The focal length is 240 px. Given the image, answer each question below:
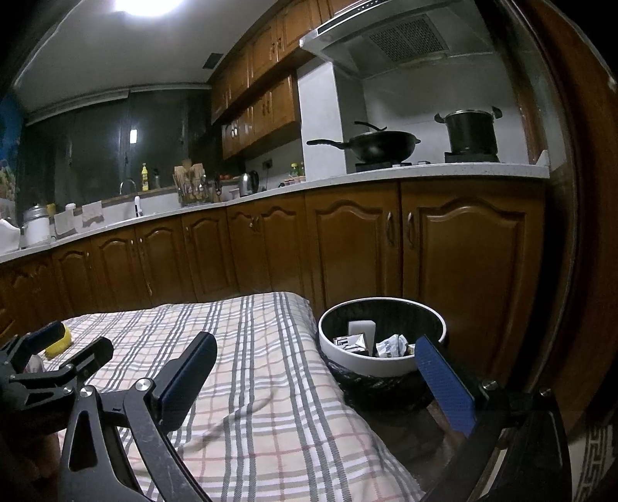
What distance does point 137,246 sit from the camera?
45.57 inches

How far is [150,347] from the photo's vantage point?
33.4 centimetres

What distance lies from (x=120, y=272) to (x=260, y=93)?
153.6 centimetres

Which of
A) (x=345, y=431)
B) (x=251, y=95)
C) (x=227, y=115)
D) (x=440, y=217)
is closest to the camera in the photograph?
(x=345, y=431)

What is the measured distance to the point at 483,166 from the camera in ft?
1.38

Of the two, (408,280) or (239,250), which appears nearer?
(408,280)

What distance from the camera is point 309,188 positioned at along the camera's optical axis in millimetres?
922

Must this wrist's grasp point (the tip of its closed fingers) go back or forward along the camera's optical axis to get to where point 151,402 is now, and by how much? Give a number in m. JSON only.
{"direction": "back", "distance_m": 0.072}

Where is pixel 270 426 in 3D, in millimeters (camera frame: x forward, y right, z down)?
(193, -42, 159)

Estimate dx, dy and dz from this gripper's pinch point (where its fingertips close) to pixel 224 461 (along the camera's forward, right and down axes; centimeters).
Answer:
(2.0, -8.1, 14.2)

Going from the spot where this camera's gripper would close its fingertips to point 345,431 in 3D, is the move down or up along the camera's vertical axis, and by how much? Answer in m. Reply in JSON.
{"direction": "down", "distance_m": 0.114}

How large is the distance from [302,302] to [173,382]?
0.43 metres

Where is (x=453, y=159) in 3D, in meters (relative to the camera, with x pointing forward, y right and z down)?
(0.634, 0.466, -0.351)

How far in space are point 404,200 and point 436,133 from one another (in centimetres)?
63.9

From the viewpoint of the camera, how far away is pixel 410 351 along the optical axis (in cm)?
35.8

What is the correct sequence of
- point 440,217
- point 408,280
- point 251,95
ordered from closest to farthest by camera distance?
point 440,217 < point 408,280 < point 251,95

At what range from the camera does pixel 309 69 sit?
41.79 inches

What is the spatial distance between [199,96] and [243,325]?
7.978 feet

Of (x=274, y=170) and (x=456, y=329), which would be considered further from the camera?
(x=274, y=170)

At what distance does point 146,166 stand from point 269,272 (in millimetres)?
1492

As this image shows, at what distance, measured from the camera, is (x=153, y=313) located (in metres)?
0.47

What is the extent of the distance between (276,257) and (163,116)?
6.009 feet

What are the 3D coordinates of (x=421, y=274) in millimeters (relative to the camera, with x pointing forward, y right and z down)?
(675, 329, 27)

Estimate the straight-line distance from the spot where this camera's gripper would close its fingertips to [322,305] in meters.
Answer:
0.96

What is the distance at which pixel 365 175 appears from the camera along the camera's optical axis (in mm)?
706

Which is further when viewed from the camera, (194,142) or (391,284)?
(194,142)

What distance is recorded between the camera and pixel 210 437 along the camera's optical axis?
175mm
